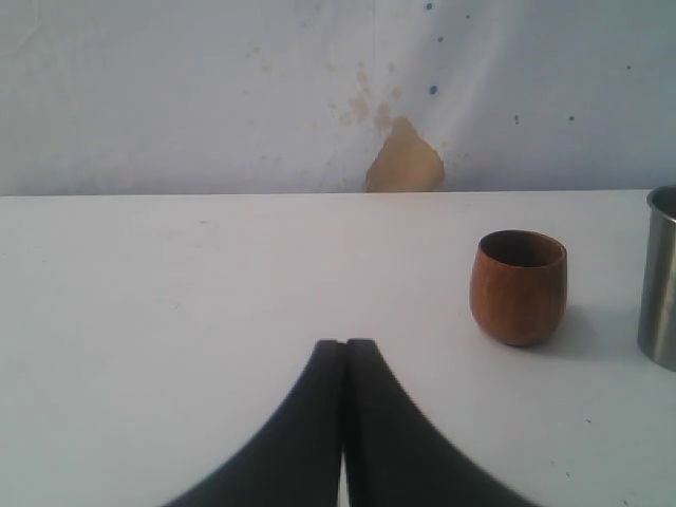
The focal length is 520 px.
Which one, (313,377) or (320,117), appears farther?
(320,117)

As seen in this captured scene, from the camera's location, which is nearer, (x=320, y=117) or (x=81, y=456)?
(x=81, y=456)

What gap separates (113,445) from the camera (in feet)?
1.18

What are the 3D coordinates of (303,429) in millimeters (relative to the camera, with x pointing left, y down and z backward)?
(5, 30, -78)

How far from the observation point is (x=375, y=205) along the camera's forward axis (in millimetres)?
666

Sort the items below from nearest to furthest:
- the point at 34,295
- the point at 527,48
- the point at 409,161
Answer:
the point at 34,295
the point at 527,48
the point at 409,161

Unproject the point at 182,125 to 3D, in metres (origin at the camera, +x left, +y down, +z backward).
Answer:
(0.204, -0.139, -0.691)

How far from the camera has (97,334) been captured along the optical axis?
0.46 metres

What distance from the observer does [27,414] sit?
386 mm

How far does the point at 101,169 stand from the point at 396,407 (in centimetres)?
74.6

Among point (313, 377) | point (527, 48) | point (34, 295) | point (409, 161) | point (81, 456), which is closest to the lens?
point (313, 377)

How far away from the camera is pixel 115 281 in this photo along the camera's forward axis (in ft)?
1.74

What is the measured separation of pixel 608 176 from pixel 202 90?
1.774 ft

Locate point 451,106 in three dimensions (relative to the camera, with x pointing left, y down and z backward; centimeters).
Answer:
(-14.3, -15.4, -64.6)

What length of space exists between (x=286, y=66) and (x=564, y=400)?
0.47 m

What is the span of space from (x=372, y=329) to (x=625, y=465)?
7.86 inches

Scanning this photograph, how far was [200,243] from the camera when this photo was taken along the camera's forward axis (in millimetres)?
592

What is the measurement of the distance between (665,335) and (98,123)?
67.7cm

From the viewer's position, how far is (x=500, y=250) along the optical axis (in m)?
0.43

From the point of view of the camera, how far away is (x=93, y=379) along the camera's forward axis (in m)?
0.41

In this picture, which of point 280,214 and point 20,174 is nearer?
point 280,214

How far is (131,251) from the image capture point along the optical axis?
1.910 feet

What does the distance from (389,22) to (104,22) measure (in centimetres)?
33.8
